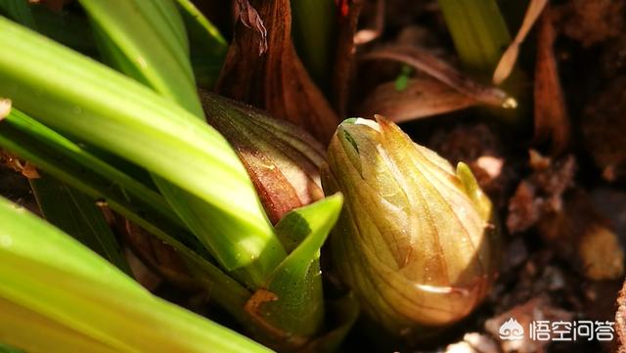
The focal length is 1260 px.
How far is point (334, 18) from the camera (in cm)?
15.2
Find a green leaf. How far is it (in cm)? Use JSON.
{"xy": [299, 274], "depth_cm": 13.4}
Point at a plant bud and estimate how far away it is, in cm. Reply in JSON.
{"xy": [408, 227], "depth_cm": 13.9}
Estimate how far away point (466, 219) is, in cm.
14.5
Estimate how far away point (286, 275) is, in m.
0.13
